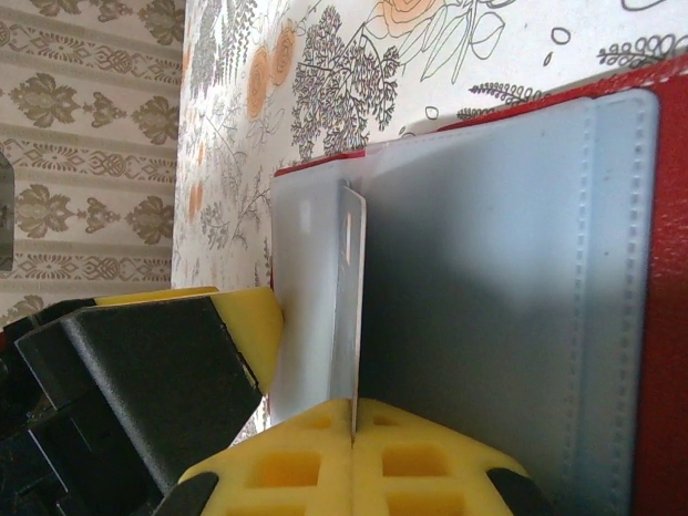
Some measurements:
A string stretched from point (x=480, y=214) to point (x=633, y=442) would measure 4.4 centimetres.
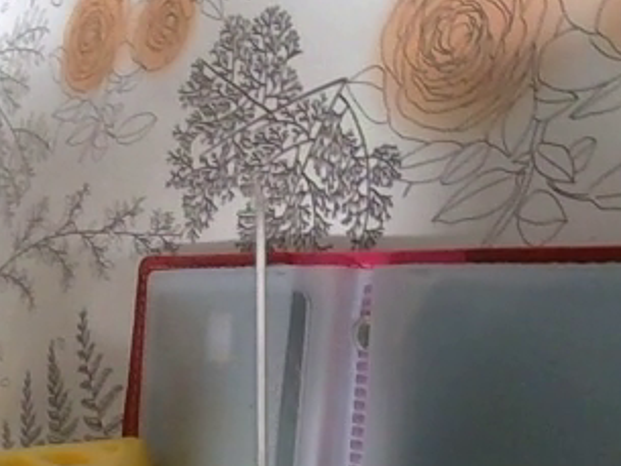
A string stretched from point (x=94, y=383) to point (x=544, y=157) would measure 14.5 centimetres.
